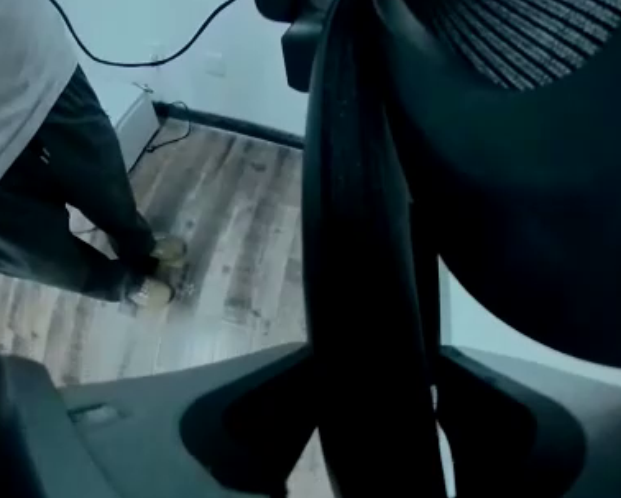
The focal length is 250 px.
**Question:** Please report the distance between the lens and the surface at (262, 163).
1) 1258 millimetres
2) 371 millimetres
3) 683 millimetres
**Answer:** 1

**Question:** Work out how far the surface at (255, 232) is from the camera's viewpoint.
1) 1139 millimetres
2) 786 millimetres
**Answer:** 1

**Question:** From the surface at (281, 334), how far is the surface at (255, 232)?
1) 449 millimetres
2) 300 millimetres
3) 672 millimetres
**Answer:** 1

